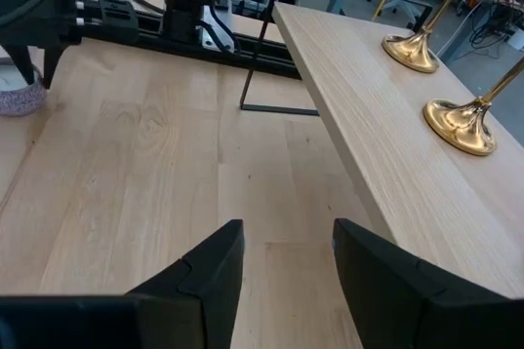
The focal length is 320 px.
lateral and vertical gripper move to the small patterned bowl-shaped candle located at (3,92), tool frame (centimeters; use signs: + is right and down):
[-26.1, -2.6]
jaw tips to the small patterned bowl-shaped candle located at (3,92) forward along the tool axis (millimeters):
221
